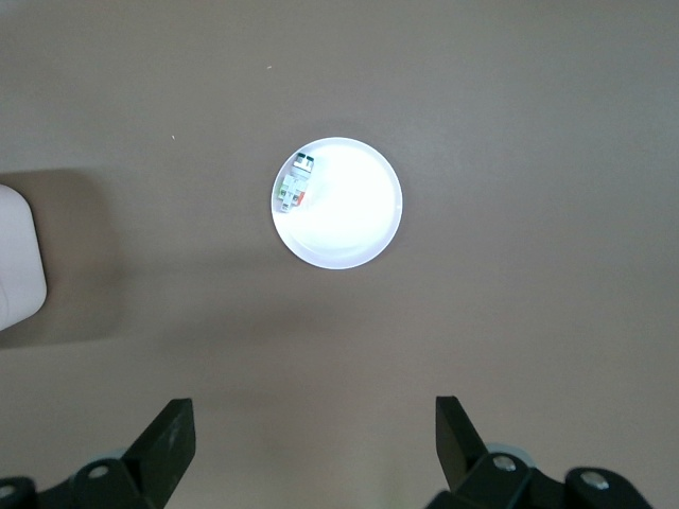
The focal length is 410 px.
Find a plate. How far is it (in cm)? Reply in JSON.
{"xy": [345, 222], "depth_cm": 59.6}
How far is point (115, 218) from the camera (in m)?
0.597
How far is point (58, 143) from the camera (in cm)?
58.2
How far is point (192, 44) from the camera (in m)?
0.563
